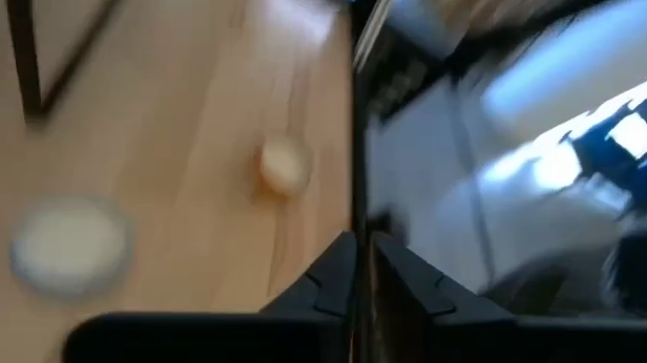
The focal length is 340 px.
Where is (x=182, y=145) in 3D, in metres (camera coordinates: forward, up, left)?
(0.325, 0.034, 0.134)

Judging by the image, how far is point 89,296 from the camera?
9.23 inches

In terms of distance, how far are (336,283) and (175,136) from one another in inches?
11.81

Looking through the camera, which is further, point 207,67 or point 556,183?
point 556,183

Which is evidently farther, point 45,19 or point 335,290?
point 45,19

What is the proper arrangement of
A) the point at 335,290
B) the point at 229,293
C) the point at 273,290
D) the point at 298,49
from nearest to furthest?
the point at 335,290, the point at 229,293, the point at 273,290, the point at 298,49

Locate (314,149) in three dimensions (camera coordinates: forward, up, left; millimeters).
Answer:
(425, 40, 11)

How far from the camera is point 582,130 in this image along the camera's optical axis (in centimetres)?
229.6

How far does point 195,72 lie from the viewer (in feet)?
1.22

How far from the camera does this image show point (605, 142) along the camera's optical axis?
2.19m

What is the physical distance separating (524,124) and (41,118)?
290.8 cm

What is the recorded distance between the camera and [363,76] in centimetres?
58.3

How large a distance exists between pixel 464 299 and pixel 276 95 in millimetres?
398

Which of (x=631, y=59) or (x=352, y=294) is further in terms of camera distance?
(x=631, y=59)

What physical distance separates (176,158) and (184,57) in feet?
0.42

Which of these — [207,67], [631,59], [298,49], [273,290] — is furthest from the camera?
[631,59]

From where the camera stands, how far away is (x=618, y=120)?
84.16 inches

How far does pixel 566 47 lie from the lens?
238.4 centimetres

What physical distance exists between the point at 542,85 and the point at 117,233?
2.96m

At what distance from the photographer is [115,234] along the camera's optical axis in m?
0.23

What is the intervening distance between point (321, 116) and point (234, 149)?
14.9 cm

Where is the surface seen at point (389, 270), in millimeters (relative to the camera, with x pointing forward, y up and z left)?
(80, -21, -16)

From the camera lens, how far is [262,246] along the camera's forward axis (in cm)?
32.5
